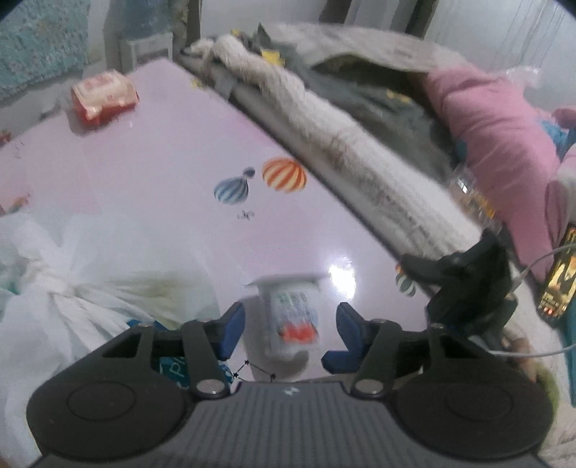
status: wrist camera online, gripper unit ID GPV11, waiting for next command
Q: Depth order question: does the red packet at column 103, row 94 come after the white tied plastic bag at column 65, row 288 going away from the camera?
A: yes
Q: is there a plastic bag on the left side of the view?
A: Yes, there's a white plastic bag on the left.
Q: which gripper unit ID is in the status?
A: GPV11
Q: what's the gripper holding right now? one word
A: Nothing
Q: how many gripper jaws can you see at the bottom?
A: There are two gripper jaws.
